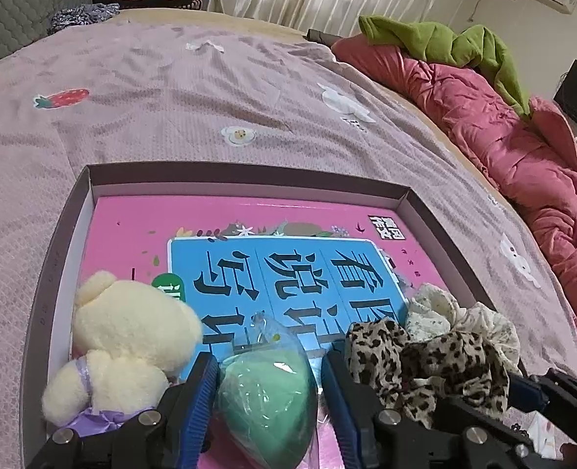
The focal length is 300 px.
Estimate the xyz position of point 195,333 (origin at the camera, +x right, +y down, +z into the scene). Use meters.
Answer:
(-0.042, 0.044, 0.127)

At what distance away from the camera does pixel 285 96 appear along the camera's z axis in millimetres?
431

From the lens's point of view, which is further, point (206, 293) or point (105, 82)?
point (105, 82)

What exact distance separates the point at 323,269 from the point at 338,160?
0.17 metres

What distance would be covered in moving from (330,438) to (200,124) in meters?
0.31

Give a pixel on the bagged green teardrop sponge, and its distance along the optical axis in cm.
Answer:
(269,410), 9.5 cm

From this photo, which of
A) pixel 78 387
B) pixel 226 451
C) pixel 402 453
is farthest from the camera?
pixel 226 451

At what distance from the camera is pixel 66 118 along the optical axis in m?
0.25

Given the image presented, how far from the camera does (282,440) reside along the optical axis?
9.1 centimetres

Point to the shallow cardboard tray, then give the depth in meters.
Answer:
[76, 238], 0.159 meters

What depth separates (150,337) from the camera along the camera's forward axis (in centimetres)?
10.6

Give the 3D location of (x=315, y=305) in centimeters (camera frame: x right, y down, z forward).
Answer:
(1.8, 4.5, 18.8)

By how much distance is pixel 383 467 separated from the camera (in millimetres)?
58

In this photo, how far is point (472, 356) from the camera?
0.13 m

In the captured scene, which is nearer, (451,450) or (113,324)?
(451,450)

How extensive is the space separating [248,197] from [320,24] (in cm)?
274.3

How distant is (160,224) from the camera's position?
7.87 inches

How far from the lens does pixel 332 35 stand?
112.3cm

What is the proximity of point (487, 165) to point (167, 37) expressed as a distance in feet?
2.71
